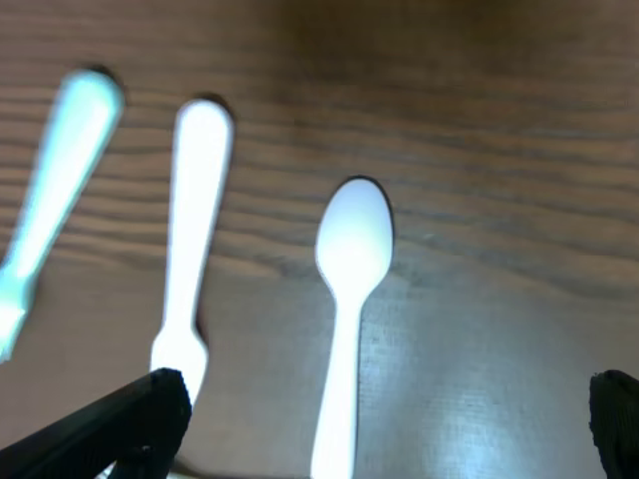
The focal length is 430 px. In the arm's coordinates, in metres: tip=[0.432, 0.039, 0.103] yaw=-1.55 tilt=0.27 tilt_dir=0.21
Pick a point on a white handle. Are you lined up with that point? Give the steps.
White handle: pixel (88, 101)
Spot straight below the gripper: (392, 268)
Error right in the image ≈ -0.136 m
Error up in the image ≈ 0.075 m
Image right, in the arm's axes = (cos(yaw), sin(yaw)) = (cos(-1.55), sin(-1.55)) = (0.021, -1.000)
Image up, in the arm's axes = (-sin(yaw), cos(yaw)) = (1.000, 0.021)
Move = error right * image right + error up * image up = -0.136 * (0.021, -1.000) + 0.075 * (1.000, 0.021) = (0.072, 0.138) m
Goal = tip + move = (0.432, 0.039) + (0.072, 0.138) = (0.504, 0.177) m
Distance to move = sqrt(0.072^2 + 0.138^2) = 0.156 m
Lined up (within 0.02 m)? 0.156 >= 0.02, so no
